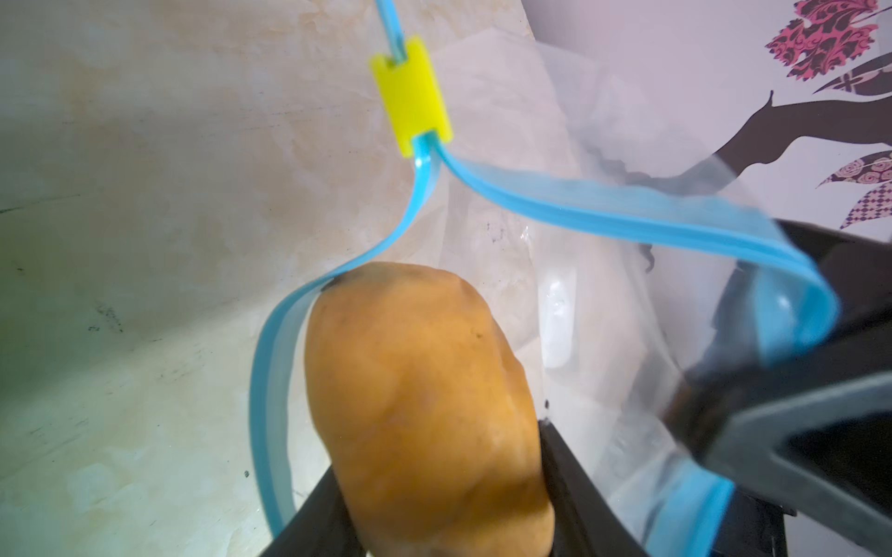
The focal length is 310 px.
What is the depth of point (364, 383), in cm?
6.1
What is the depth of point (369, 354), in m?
0.061
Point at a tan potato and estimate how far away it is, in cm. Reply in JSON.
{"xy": [424, 395], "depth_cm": 6.1}
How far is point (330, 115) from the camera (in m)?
0.242
